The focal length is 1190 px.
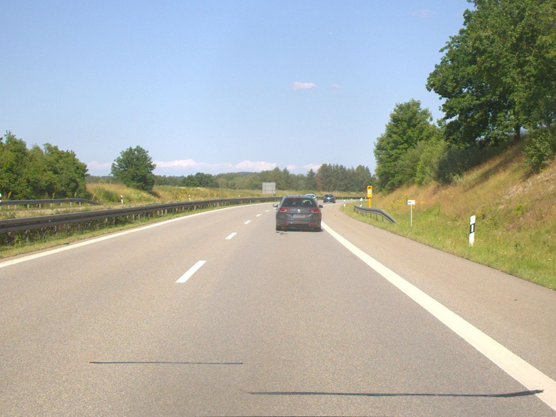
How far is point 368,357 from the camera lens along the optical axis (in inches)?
432

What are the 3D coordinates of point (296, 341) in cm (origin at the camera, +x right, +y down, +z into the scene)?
(19, 133, 1195)

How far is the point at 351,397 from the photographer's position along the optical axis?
8759mm

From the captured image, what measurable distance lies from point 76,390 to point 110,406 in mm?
554

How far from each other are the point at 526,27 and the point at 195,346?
5266cm

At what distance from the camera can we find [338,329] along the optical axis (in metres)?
13.0

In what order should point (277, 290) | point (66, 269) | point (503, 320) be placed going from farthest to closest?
1. point (66, 269)
2. point (277, 290)
3. point (503, 320)

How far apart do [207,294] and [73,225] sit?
71.2 ft

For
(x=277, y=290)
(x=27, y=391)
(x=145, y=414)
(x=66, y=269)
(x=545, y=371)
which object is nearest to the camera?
(x=145, y=414)

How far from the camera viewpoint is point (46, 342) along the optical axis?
38.0 feet

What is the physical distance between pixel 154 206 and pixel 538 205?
691 inches

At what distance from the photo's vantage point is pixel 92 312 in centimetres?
1420

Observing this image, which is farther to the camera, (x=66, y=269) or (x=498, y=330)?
(x=66, y=269)

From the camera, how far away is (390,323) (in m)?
13.9

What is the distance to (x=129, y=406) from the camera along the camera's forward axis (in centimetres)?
822

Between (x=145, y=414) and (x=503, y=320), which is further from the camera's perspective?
(x=503, y=320)

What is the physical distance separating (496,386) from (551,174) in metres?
46.3

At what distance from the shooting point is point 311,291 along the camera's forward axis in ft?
58.8

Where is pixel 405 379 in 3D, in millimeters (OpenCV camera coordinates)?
(1029, 1374, 9598)

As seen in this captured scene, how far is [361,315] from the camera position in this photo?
1457 cm

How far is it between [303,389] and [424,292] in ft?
29.7

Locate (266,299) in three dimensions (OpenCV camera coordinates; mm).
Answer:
(-156, 1239, 16350)

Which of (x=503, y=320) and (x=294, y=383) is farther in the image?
(x=503, y=320)
